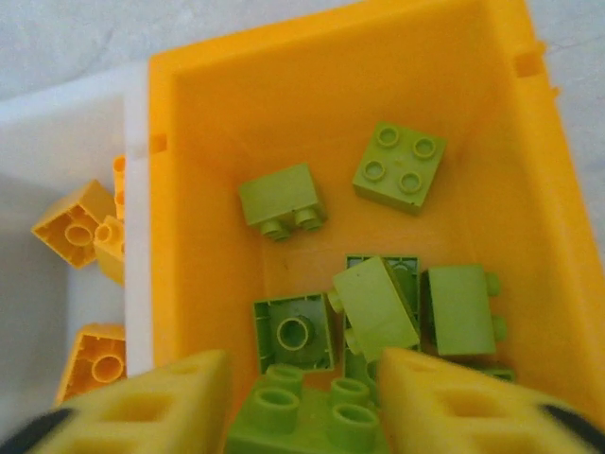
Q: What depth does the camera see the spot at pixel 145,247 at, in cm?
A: I'd estimate 11.9 centimetres.
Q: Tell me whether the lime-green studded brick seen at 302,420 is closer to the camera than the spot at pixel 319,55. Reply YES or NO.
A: YES
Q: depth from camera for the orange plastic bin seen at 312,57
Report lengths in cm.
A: Its depth is about 12.3 centimetres.
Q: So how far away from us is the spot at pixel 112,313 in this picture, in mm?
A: Roughly 205 millimetres.
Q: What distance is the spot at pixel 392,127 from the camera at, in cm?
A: Maybe 16.0 centimetres.
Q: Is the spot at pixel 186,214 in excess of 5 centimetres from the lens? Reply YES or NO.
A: YES
